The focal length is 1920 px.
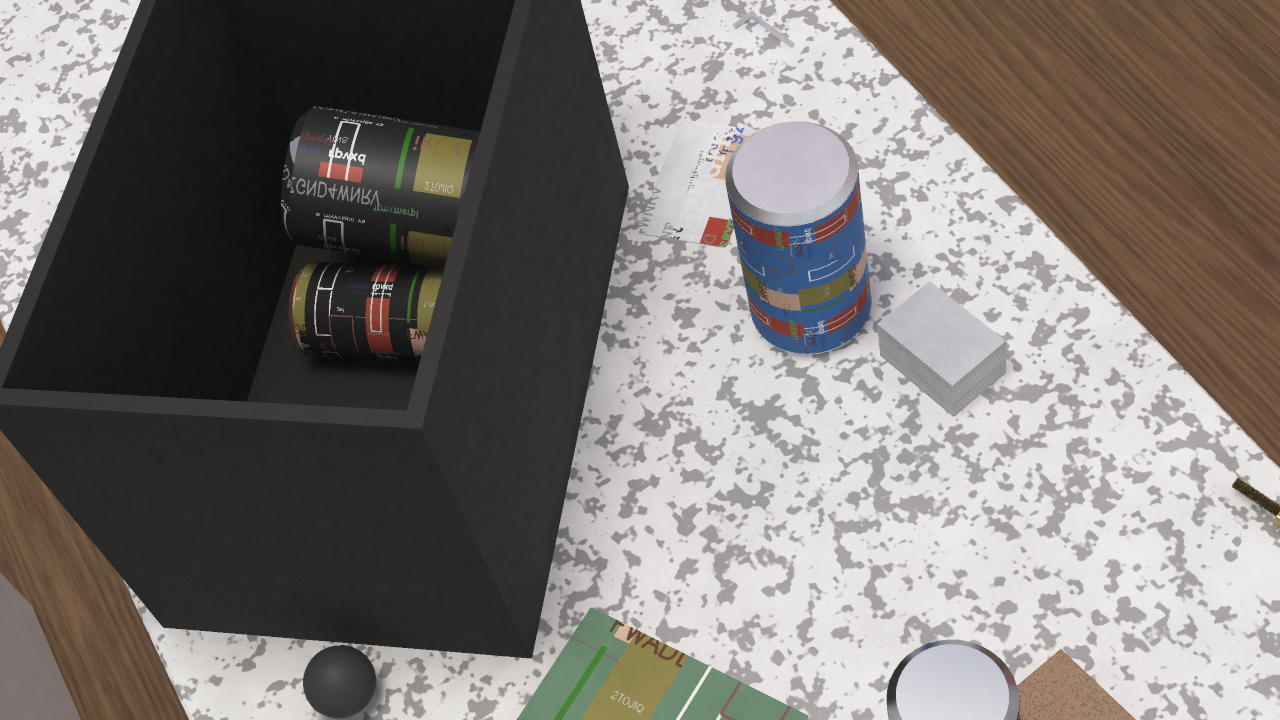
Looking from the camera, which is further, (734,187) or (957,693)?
(734,187)

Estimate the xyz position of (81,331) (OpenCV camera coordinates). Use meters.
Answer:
(-0.259, -0.013, 0.891)

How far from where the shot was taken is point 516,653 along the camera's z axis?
958mm

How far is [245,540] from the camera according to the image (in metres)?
0.897

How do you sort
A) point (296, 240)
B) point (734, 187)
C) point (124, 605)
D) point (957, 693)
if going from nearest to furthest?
1. point (957, 693)
2. point (734, 187)
3. point (296, 240)
4. point (124, 605)

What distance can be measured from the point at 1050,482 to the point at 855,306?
0.137 meters

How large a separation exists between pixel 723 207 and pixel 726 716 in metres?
0.315

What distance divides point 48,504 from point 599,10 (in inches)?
38.36

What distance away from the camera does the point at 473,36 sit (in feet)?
3.340

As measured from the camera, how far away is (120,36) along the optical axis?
4.127 feet

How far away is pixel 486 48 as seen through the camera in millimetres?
1024

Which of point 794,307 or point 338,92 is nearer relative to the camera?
point 794,307

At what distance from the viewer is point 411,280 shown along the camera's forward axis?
1.035 meters

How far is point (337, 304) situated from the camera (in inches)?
40.83

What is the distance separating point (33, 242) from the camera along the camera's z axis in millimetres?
1169

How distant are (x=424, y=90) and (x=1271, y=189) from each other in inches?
43.64

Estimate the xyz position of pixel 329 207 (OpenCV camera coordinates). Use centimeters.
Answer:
(-16.1, -7.9, 99.5)
